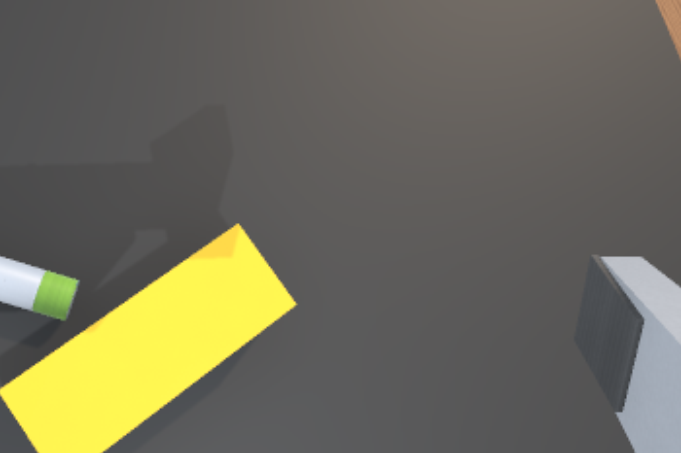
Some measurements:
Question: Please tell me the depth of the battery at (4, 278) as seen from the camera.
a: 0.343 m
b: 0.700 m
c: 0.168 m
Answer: a: 0.343 m

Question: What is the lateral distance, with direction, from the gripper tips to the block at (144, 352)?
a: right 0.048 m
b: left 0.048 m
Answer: b: left 0.048 m

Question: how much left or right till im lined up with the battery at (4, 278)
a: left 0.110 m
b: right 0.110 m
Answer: a: left 0.110 m

